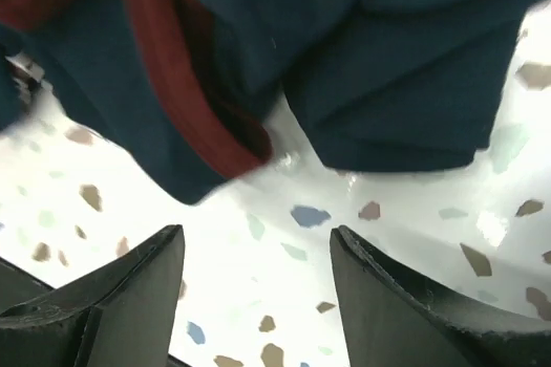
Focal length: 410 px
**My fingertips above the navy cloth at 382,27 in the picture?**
no

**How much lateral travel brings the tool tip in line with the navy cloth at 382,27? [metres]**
right by 0.044m

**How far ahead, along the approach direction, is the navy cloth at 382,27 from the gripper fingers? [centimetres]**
approximately 5.0cm

